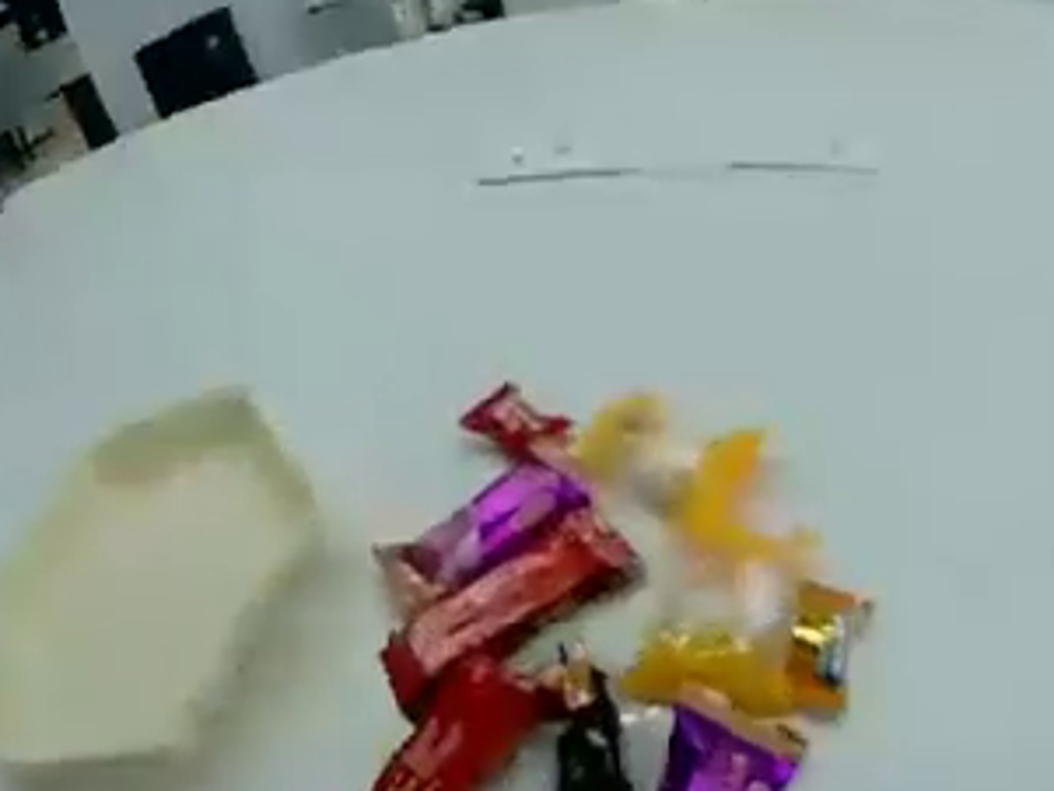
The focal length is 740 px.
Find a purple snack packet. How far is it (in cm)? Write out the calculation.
Location: (530, 498)
Opposite edges: (390, 585), (568, 479)
Apparent size = √((568 - 390)² + (585 - 479)²) = 207 px
Actual size ≈ 7.6 cm
Depth = focal length · actual size / apparent size = 740 · 7.6 / 207 = 27.2 cm
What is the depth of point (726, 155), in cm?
46.3
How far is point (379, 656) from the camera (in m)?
0.26
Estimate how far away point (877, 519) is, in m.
0.24
